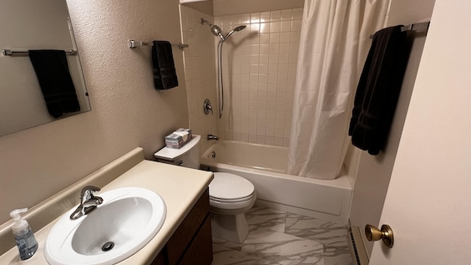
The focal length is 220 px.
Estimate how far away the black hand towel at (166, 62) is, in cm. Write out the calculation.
Endpoints: (161, 40), (166, 90)
Real span ≈ 33.8 cm
Apparent span = √((166 − 161)² + (90 − 40)²) = 50 px
Depth = focal length × real span / apparent span = 220 × 33.8 / 50 = 148.7 cm
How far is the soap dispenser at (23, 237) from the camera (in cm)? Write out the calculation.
Endpoints: (16, 209), (30, 257)
Real span ≈ 17.4 cm
Apparent span = √((30 − 16)² + (257 − 209)²) = 50 px
Depth = focal length × real span / apparent span = 220 × 17.4 / 50 = 76.6 cm
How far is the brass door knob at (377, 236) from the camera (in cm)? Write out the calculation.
Endpoints: (365, 235), (394, 236)
Real span ≈ 7.8 cm
Apparent span = √((394 − 365)² + (236 − 235)²) = 29 px
Depth = focal length × real span / apparent span = 220 × 7.8 / 29 = 59.2 cm
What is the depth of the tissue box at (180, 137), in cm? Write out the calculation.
Endpoints: (165, 146), (191, 130)
Real span ≈ 22.3 cm
Apparent span = √((191 − 165)² + (146 − 130)²) = 31 px
Depth = focal length × real span / apparent span = 220 × 22.3 / 31 = 158.3 cm
